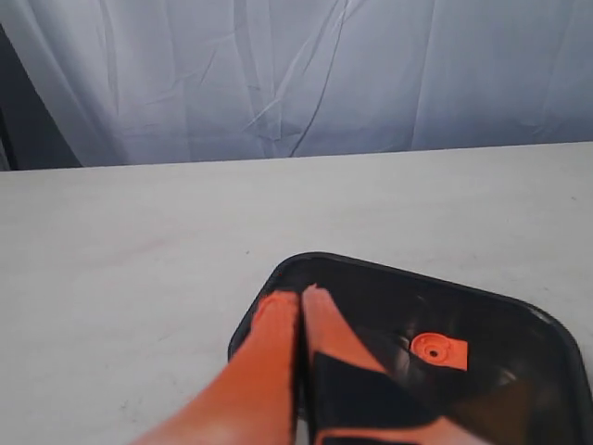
What's the length of the vector from the spot at pixel (92, 184) to the spot at pixel (561, 427) in cm? No need to be exact. Format: JSON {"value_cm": 57}
Quick one: how much further out is the spot at pixel (92, 184) than the spot at pixel (561, 427) in cm? No need to be exact. Format: JSON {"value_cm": 33}
what is distance of the spot at pixel (403, 99) to the camera
Measure in cm. No need to be exact. Format: JSON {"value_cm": 80}
